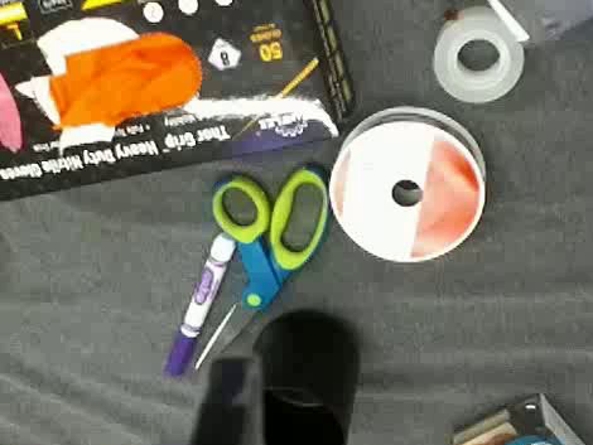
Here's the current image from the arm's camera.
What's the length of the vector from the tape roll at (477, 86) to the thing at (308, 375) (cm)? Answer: around 21.9 centimeters
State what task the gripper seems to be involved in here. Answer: It seems to be hovering over a group of loose items, possibly to pick one up, though nothing clearly shows which one.
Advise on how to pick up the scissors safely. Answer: Grasp them by the green-rimmed handles and keep clear of the pointed metal blades.
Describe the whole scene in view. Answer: A dark grey cloth surface holds scissors with green and blue handles, a white and purple marker, a round spool with a white and reddish face, and a pale roll that looks like tape. A box of heavy duty nitrile gloves lies at the upper left, upside down in the view, and part of another box shows at the lower right. Blurry black shapes, probably part of the gripper, reach in from the bottom.
